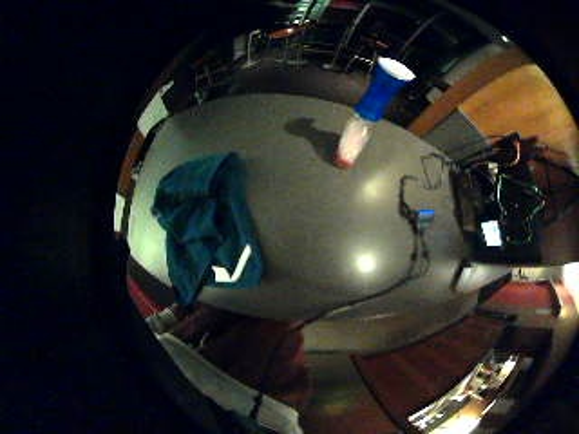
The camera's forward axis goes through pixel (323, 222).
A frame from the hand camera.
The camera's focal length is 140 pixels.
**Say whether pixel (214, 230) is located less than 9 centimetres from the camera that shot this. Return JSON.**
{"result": false}

